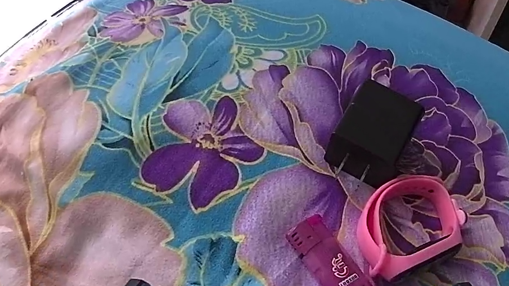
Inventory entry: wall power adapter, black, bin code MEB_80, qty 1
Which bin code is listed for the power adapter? MEB_80
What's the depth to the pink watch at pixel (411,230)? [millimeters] 176
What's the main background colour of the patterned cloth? Teal blue
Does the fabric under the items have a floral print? Yes, it's covered in large printed flowers.
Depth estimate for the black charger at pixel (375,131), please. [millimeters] 178
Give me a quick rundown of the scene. A few small items are lying on a floral cloth: a black plug-in power adapter, a pink wristband and a translucent magenta lighter. They're grouped toward the right side, and the left side is mostly bare printed fabric. Small dark shapes are partly visible at the bottom edge.
